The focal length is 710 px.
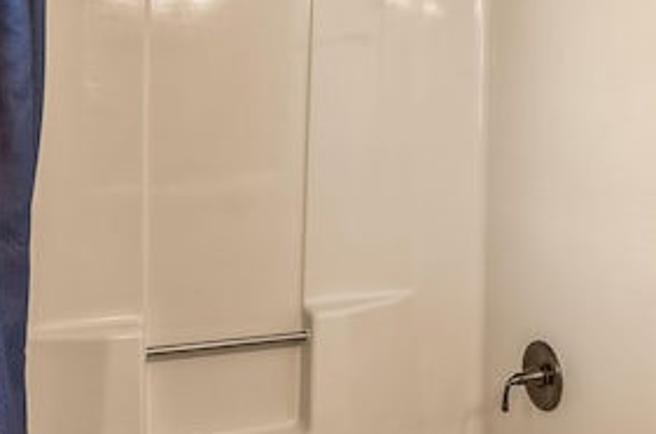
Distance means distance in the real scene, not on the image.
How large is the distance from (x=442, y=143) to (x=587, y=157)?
0.50m

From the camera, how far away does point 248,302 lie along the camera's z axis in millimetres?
1889

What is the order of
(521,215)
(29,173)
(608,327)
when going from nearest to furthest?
(29,173) < (608,327) < (521,215)

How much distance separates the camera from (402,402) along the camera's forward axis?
77.5 inches

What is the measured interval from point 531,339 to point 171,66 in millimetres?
1118

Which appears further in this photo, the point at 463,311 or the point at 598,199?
the point at 463,311

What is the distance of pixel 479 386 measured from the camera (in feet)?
6.69

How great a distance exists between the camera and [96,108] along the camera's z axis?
174cm

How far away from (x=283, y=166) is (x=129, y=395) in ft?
2.09

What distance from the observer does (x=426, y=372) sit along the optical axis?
6.53 feet

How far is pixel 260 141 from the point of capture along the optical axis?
185cm

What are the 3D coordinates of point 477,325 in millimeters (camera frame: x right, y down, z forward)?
(435, 311, 2034)

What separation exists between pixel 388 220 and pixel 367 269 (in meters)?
0.14

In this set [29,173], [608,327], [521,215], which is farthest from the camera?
[521,215]

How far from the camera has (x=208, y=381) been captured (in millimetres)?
1887

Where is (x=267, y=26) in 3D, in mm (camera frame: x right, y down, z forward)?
(-144, -481, 1822)

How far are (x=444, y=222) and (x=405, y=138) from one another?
0.27m

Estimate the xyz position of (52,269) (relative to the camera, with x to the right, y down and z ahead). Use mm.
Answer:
(-597, 111, 1742)

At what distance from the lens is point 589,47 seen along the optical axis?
1526mm

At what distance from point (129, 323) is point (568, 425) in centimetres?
105

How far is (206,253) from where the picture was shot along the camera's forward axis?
185 cm

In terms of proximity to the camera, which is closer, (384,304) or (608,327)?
(608,327)

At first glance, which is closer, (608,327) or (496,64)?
(608,327)
